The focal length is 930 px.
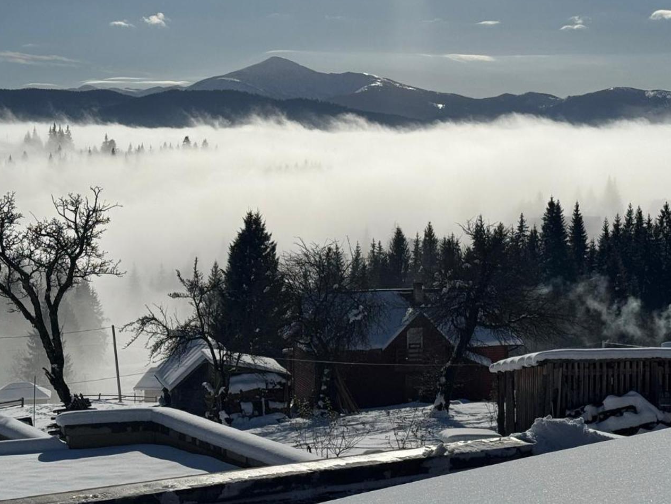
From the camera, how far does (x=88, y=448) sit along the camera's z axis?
12744mm

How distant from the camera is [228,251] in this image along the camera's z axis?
64433 millimetres

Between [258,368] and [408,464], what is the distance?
48635 millimetres

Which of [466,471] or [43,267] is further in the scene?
[43,267]

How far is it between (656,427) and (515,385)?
2.97 metres

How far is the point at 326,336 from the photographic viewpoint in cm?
5317

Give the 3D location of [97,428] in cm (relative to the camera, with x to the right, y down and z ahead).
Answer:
(-318, 236, 1279)

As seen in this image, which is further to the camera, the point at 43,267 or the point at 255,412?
the point at 255,412

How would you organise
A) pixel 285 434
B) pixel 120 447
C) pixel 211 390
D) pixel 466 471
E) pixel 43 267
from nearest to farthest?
pixel 466 471
pixel 120 447
pixel 43 267
pixel 285 434
pixel 211 390

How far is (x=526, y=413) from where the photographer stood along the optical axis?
16599 mm

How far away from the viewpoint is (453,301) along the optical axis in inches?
1871

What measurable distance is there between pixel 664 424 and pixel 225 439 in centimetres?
816

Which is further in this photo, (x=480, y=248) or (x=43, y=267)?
(x=480, y=248)

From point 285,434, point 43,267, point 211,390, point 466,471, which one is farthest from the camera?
point 211,390

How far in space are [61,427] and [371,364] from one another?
4219 cm

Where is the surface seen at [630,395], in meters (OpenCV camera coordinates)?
(4.89, 2.38, 15.30)

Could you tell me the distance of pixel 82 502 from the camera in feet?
21.1

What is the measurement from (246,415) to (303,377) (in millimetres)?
4438

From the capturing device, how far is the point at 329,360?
52.9 m

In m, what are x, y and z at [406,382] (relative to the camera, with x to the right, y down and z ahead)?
(4.29, 7.86, 56.30)

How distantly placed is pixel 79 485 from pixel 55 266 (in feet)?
82.7

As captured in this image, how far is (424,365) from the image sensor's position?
174 ft

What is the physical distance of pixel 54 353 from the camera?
3221cm
